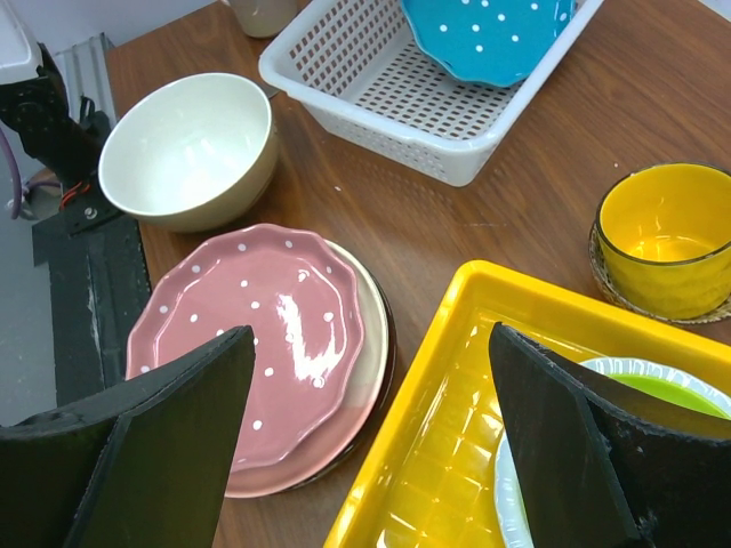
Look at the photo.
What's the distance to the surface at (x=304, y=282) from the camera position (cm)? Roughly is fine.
36 cm
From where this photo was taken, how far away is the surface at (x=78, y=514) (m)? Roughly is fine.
0.06 m
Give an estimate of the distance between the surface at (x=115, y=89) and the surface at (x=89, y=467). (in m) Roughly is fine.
0.74 m
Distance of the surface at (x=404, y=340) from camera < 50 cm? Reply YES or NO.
YES
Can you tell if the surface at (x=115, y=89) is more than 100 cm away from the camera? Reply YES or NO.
NO
